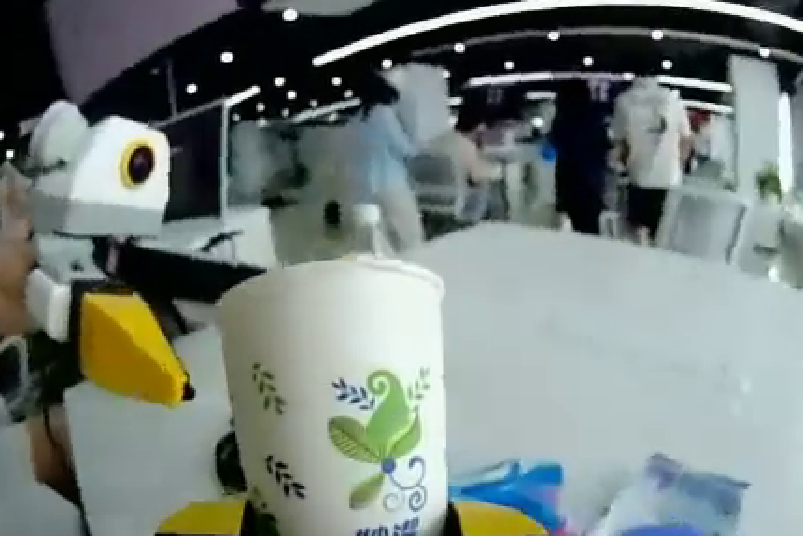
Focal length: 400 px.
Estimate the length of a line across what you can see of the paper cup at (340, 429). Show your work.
Real span ≈ 5.1 cm
Opposite edges: (238, 431), (445, 427)
Span in pixels = √((445 − 238)² + (431 − 427)²) = 207 px
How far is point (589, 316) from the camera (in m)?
0.51
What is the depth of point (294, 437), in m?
0.08
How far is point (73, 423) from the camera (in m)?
0.41
